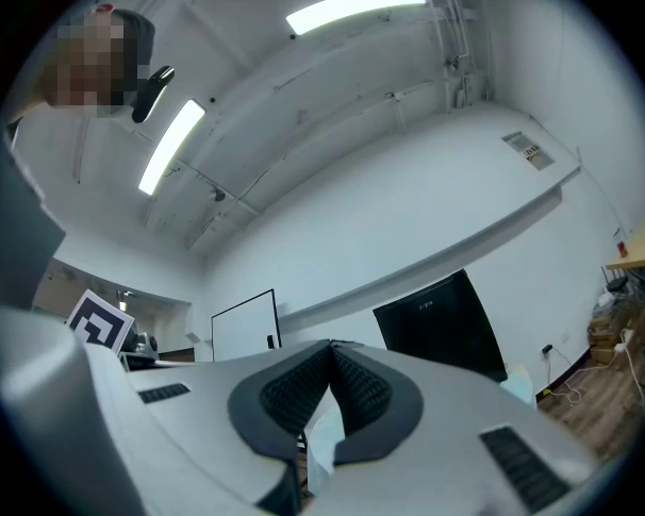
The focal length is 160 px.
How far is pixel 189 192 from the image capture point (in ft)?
6.075

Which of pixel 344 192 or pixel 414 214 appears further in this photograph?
pixel 344 192

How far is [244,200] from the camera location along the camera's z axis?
6.687 feet

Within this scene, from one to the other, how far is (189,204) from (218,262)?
103.3cm

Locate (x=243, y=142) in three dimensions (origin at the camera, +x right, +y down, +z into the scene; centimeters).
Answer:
(-94.2, -136.5, 156.1)

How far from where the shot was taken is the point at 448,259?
1.031 meters

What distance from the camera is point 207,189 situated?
6.297 ft

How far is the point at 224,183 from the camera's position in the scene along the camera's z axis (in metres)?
1.914

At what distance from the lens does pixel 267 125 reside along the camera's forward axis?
4.845ft

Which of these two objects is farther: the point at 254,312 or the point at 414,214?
the point at 254,312

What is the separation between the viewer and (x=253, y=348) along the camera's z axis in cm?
130.1

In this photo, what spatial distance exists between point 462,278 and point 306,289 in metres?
1.171

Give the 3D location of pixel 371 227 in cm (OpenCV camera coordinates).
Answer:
(41.7, -26.2, 130.9)

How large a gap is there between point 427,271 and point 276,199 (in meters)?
2.045

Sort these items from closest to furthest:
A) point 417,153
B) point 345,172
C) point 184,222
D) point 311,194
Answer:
point 417,153
point 345,172
point 311,194
point 184,222

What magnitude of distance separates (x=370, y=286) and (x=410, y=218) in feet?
2.079

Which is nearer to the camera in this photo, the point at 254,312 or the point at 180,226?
the point at 254,312

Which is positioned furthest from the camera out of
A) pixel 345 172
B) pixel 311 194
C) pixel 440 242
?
pixel 311 194

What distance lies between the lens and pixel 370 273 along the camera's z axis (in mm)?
1181

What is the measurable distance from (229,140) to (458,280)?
2.381 metres

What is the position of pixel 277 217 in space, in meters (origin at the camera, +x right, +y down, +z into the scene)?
(-0.585, -0.522, 2.013)

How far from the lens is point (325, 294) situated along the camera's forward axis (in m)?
1.313

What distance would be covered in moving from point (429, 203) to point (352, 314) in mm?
1112
